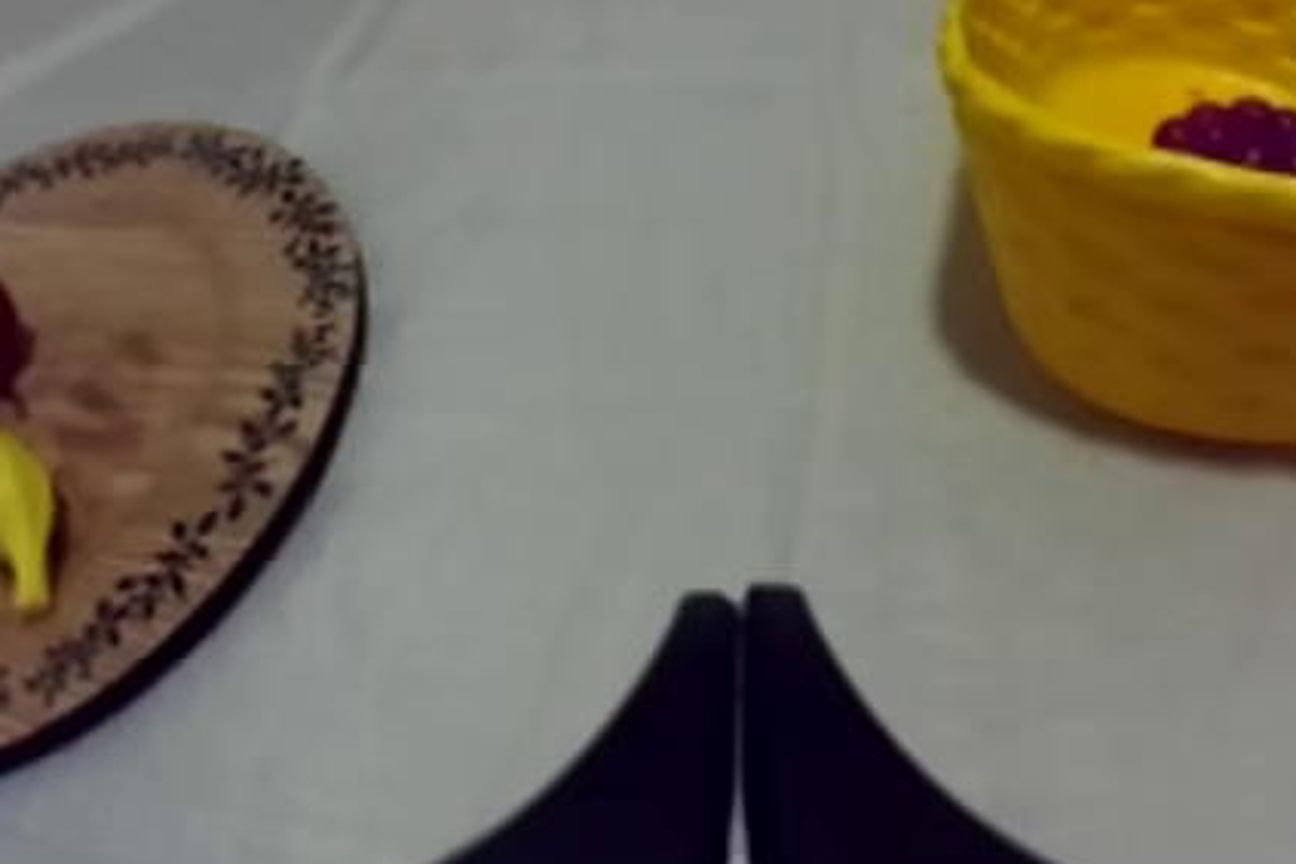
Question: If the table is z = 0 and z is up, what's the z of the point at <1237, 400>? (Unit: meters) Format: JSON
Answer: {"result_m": 0.026}

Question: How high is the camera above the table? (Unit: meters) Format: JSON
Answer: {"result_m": 0.264}

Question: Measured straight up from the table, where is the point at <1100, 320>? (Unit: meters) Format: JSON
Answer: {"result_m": 0.045}

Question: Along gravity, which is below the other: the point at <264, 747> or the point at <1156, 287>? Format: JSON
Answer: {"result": "point at <264, 747>"}

